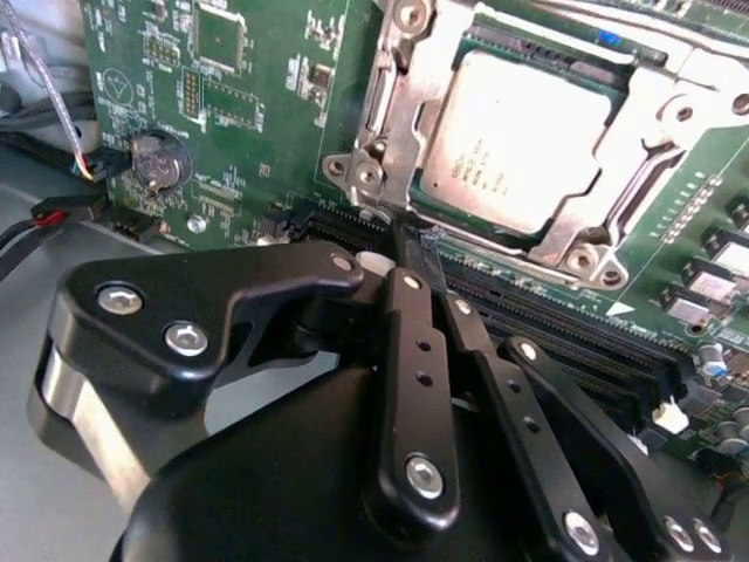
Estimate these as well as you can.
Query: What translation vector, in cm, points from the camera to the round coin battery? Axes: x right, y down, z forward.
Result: -7.8, -4.4, 16.7
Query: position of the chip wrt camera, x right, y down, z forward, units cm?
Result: 3.8, -3.8, 12.2
